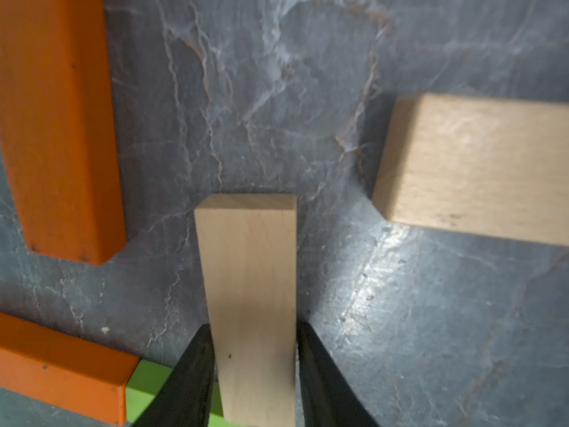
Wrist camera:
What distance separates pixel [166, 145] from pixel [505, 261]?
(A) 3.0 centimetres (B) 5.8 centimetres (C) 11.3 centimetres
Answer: (C) 11.3 centimetres
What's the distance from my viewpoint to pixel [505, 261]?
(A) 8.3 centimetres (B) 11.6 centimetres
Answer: (A) 8.3 centimetres
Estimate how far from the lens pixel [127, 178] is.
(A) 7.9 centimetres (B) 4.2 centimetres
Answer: (A) 7.9 centimetres
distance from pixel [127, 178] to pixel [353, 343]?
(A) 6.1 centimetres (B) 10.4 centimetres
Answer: (B) 10.4 centimetres
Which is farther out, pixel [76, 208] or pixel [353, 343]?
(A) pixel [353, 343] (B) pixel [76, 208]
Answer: (A) pixel [353, 343]
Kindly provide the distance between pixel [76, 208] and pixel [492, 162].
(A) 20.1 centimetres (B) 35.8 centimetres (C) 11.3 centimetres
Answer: (C) 11.3 centimetres
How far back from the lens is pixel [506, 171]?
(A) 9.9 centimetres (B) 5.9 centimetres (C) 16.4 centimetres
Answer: (B) 5.9 centimetres
